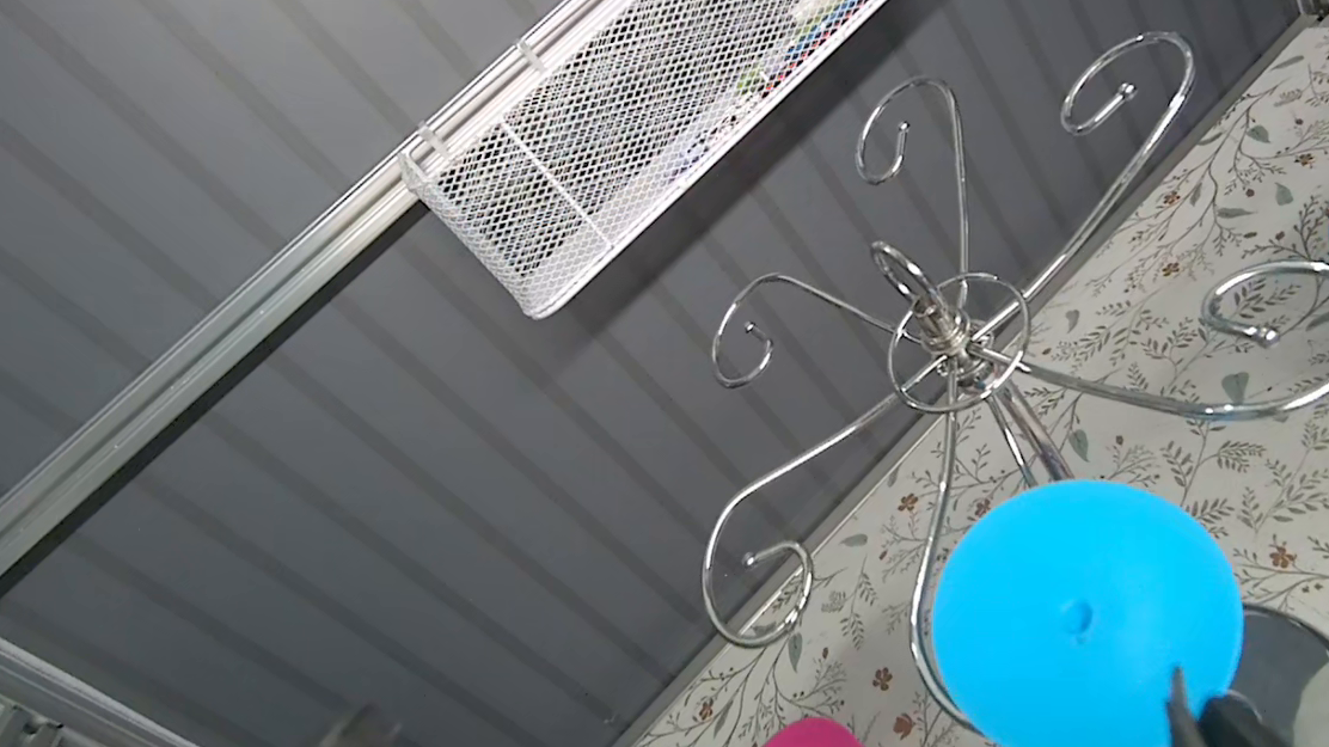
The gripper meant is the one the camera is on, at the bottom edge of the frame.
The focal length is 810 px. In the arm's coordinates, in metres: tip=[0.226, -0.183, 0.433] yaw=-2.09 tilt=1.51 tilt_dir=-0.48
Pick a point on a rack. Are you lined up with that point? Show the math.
Rack: at (675, 49)
Going straight down, the gripper lands: below the image
Offset right in the image ≈ -0.077 m
Offset up in the image ≈ 0.429 m
Image right, in the arm's axes = (cos(yaw), sin(yaw)) = (cos(-2.09), sin(-2.09)) = (-0.496, -0.868)
Image up, in the arm's axes = (-sin(yaw), cos(yaw)) = (0.868, -0.496)
Move = offset right × image right + offset up × image up = -0.077 × (-0.496, -0.868) + 0.429 × (0.868, -0.496) = (0.411, -0.146) m
Goal = tip + move = (0.226, -0.183) + (0.411, -0.146) = (0.637, -0.329) m
Distance to move = √(0.411² + (-0.146)²) = 0.436 m
Lined up (within 0.02 m)? 0.436 ≥ 0.02, so no
